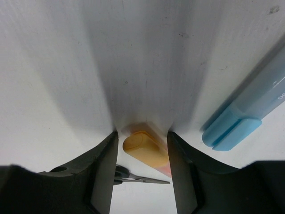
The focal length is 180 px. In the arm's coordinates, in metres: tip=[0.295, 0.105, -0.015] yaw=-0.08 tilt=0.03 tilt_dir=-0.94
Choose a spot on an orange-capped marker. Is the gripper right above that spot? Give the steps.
Orange-capped marker: pixel (145, 151)
Spot straight below the gripper: (142, 135)
Offset right in the picture ≈ 0.002 m
Offset up in the picture ≈ 0.004 m
Picture right, in the arm's axes = (cos(yaw), sin(yaw)) = (cos(-0.08), sin(-0.08)) = (0.997, -0.080)
Picture up, in the arm's axes = (-sin(yaw), cos(yaw)) = (0.080, 0.997)
Move = offset right × picture right + offset up × picture up = 0.002 × (0.997, -0.080) + 0.004 × (0.080, 0.997) = (0.002, 0.004) m
Goal = tip + move = (0.295, 0.105) + (0.002, 0.004) = (0.297, 0.109) m
Distance to move = √(0.002² + 0.004²) = 0.004 m
Lined up (within 0.02 m)? 0.004 < 0.02, so yes
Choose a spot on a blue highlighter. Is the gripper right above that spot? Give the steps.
Blue highlighter: pixel (249, 112)
Spot straight below the gripper: (142, 135)
Offset right in the picture ≈ 0.068 m
Offset up in the picture ≈ 0.044 m
Picture right, in the arm's axes = (cos(yaw), sin(yaw)) = (cos(-0.08), sin(-0.08)) = (0.997, -0.080)
Picture up, in the arm's axes = (-sin(yaw), cos(yaw)) = (0.080, 0.997)
Move = offset right × picture right + offset up × picture up = 0.068 × (0.997, -0.080) + 0.044 × (0.080, 0.997) = (0.071, 0.038) m
Goal = tip + move = (0.295, 0.105) + (0.071, 0.038) = (0.366, 0.143) m
Distance to move = √(0.071² + 0.038²) = 0.081 m
Lined up (within 0.02 m)? 0.081 ≥ 0.02, so no
